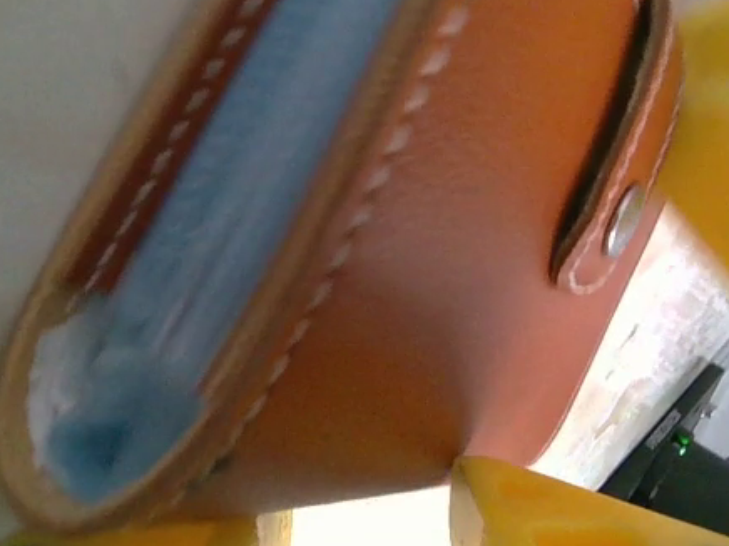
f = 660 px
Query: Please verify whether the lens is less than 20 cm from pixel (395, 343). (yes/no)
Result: yes
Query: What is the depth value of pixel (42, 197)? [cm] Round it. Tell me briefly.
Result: The range from the camera to pixel (42, 197) is 5 cm.
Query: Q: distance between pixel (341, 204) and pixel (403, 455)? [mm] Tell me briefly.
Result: A string stretched from pixel (341, 204) to pixel (403, 455) would measure 42 mm.
